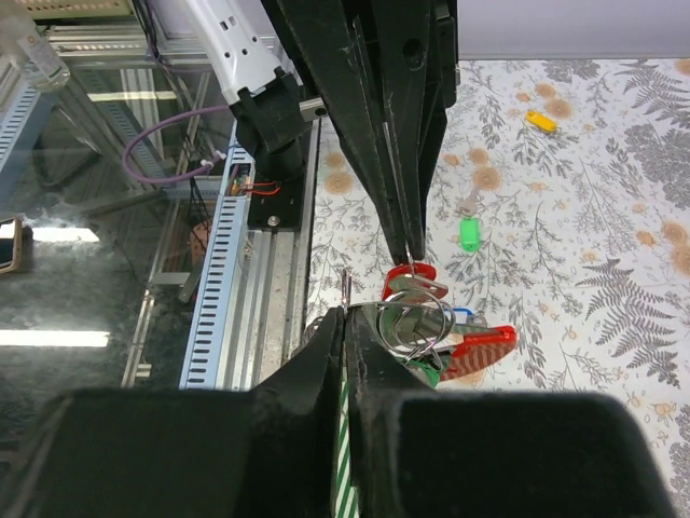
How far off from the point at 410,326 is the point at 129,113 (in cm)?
68.5

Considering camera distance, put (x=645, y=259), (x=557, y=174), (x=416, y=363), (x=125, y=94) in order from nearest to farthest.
1. (x=416, y=363)
2. (x=645, y=259)
3. (x=557, y=174)
4. (x=125, y=94)

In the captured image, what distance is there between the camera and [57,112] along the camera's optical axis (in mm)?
669

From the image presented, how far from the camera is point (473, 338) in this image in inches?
6.47

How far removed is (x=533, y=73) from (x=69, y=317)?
74.8 cm

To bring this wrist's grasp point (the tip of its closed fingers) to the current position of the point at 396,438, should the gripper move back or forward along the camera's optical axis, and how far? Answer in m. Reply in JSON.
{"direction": "back", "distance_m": 0.116}

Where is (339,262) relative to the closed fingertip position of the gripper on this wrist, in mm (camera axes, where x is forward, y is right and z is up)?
(376, -11, 20)

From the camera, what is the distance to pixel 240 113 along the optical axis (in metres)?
0.459

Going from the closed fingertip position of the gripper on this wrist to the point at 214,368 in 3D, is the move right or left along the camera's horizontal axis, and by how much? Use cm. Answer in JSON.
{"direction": "left", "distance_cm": 15.0}

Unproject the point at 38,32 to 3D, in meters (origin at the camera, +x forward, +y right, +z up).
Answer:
(0.629, -0.468, 0.348)

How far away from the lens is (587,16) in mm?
689

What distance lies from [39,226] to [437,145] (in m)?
0.591

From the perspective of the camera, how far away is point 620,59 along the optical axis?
2.215 ft

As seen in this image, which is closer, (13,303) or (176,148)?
(13,303)

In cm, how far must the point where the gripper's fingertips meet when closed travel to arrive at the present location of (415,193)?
5.7

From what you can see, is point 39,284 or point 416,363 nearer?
point 416,363

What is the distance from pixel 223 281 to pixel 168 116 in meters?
0.316

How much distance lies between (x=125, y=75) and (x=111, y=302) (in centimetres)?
42.5

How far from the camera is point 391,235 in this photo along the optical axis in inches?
6.83

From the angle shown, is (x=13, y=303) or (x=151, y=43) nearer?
(x=13, y=303)

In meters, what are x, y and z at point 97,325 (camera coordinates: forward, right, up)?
(0.497, -0.298, -0.073)

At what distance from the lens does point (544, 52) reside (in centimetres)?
74.9

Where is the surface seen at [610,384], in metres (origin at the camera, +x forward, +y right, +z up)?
(0.448, 0.281, -0.129)

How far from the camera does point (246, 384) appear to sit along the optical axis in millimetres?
460

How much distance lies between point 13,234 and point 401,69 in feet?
2.007

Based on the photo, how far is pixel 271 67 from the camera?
17.71 inches

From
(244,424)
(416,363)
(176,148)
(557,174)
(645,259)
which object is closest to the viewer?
(244,424)
